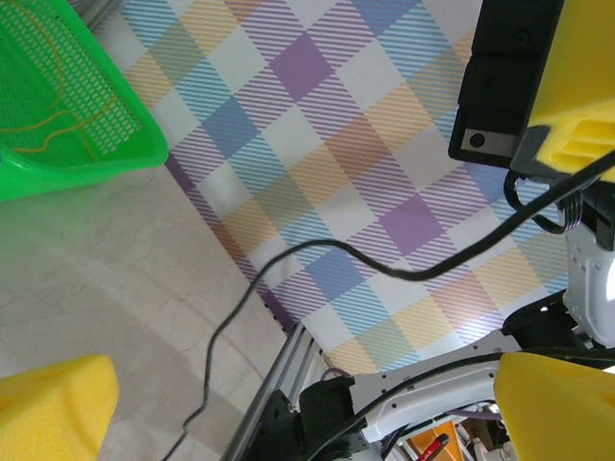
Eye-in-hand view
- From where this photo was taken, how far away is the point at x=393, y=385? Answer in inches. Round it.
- Close to 17 in.
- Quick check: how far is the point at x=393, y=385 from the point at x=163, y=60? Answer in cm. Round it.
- Roughly 70 cm in a straight line.
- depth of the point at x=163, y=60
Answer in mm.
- Looks like 727 mm.
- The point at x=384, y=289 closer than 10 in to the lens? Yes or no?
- no
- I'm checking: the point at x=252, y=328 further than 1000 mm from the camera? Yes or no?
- no
